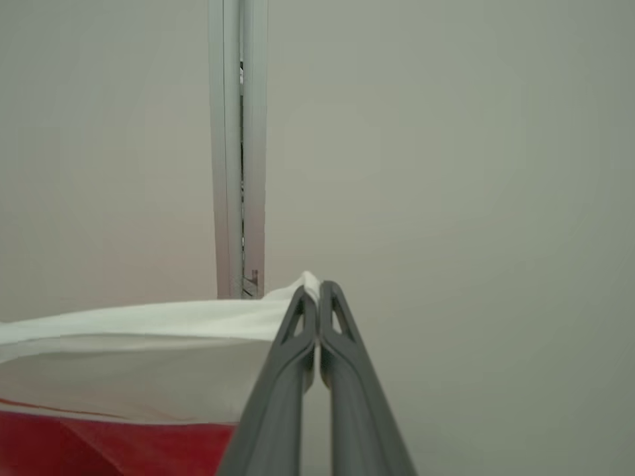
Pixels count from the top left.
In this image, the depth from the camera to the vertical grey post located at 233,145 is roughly 44 cm.
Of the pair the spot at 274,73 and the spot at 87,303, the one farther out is the spot at 87,303.
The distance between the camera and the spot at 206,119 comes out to 43 cm.
